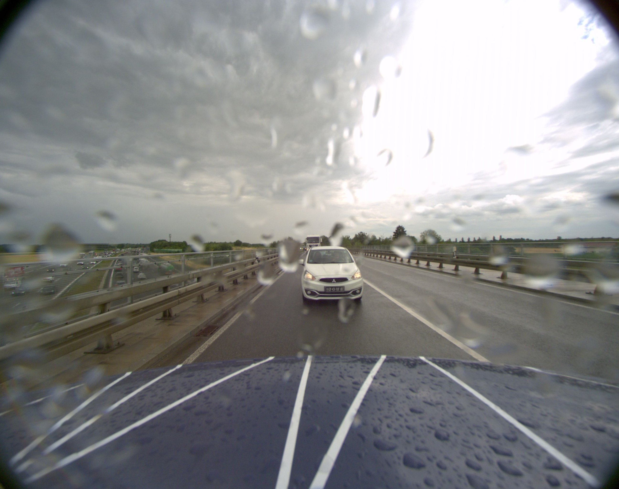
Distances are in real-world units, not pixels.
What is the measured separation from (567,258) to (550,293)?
4.57 meters

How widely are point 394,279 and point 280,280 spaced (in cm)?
537

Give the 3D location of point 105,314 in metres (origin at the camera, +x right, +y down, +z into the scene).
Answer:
(-2.89, 0.95, 3.06)

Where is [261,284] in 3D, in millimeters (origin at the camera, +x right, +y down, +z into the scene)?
(-2099, 1580, 9224)

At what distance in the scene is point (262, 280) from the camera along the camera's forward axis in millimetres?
9961

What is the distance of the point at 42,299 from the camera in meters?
37.8

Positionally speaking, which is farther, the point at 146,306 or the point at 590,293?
the point at 590,293

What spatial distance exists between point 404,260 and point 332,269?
14861mm

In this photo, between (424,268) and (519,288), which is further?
(424,268)

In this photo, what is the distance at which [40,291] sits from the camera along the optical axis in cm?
315

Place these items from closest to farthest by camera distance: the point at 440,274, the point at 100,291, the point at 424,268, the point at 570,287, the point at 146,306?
1. the point at 146,306
2. the point at 570,287
3. the point at 440,274
4. the point at 424,268
5. the point at 100,291

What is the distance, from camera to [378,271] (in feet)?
41.4

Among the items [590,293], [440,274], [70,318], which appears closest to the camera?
[70,318]

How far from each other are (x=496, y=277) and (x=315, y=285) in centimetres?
877

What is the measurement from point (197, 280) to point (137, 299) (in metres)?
1.86

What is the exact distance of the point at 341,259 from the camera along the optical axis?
8.57 m

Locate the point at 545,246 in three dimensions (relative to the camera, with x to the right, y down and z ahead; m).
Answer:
(10.44, -0.03, 9.68)

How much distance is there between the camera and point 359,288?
5.88 m

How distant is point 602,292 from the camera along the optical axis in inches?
214

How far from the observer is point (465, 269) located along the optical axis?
10.3 m

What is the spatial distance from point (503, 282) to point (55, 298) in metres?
61.3

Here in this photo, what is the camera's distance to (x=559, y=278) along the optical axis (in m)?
6.13

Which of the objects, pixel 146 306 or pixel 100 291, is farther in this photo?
pixel 100 291
